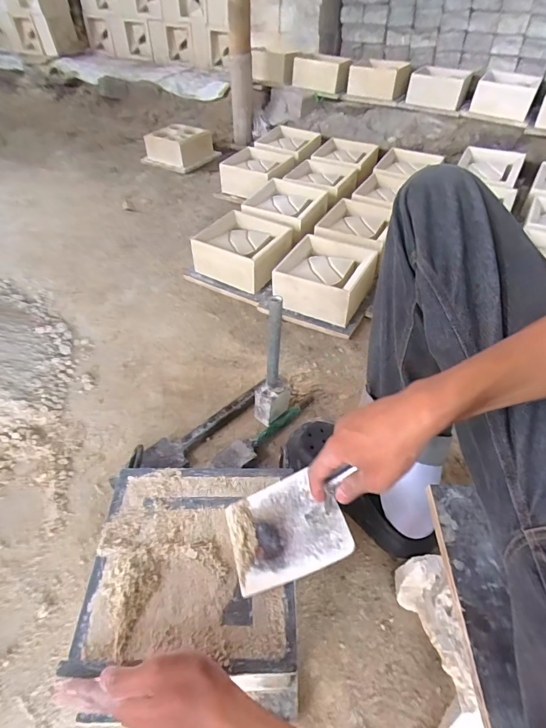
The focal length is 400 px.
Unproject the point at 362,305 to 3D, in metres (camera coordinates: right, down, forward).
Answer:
(0.230, -0.150, 1.027)

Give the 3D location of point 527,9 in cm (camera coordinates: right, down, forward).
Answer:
(100.6, -140.3, 157.7)

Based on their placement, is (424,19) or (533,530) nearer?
(533,530)

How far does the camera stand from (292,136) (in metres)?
1.65

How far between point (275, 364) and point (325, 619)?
0.39m

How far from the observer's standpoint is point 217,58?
86.49 inches

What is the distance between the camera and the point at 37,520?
642mm

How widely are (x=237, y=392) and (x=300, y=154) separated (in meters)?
1.16

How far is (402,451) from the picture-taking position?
1.088 feet

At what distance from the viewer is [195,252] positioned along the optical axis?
108.6cm

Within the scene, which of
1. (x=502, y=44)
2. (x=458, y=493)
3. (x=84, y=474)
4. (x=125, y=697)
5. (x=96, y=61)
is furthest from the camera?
(x=96, y=61)

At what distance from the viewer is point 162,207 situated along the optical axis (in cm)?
138.0

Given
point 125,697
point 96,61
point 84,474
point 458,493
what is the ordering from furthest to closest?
point 96,61, point 84,474, point 458,493, point 125,697

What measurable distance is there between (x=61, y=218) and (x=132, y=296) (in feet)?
1.63

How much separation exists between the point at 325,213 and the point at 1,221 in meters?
1.01

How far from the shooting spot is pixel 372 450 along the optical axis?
1.125 ft

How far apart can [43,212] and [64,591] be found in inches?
46.73

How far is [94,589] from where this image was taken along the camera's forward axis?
440 mm

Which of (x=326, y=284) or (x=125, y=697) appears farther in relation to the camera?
(x=326, y=284)

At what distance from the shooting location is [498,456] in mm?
382

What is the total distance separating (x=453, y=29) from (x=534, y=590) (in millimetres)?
2252

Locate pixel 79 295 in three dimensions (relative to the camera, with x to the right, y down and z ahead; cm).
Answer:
(-51.0, -18.1, 104.9)

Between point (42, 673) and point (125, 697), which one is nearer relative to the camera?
point (125, 697)
